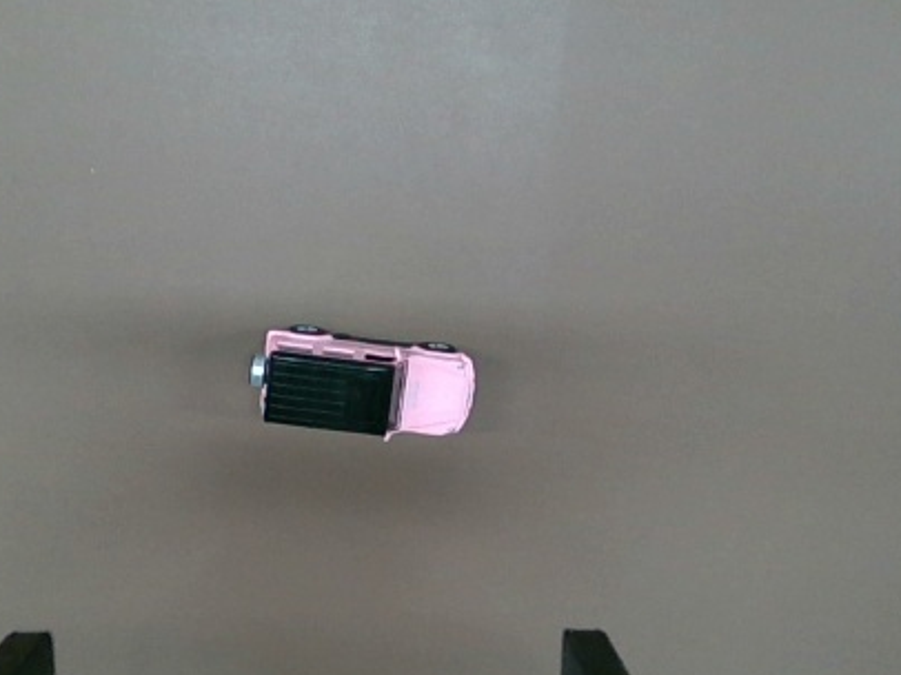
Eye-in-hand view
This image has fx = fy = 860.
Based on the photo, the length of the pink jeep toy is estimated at 13.0 centimetres.
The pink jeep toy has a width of 5.3 centimetres.
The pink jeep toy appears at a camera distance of 48.3 centimetres.
